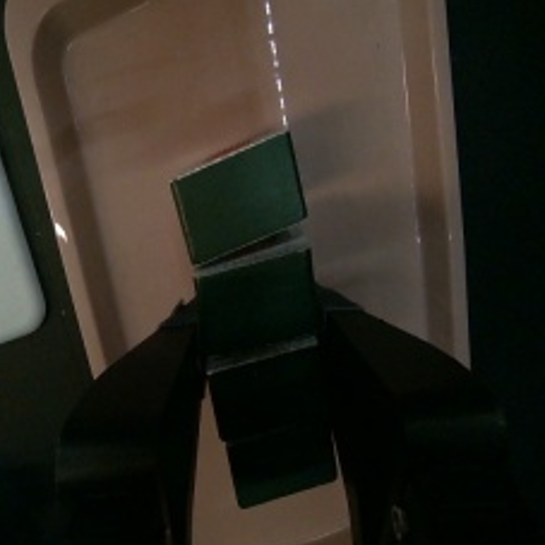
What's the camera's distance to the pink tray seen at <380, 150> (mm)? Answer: Estimated at 146 mm.
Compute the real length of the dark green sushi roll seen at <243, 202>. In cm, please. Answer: Maybe 3.4 cm.
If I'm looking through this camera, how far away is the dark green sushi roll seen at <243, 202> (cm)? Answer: The depth is 10.4 cm.
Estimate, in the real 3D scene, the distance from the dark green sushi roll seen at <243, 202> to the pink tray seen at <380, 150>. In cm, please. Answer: It comes to 7.2 cm.
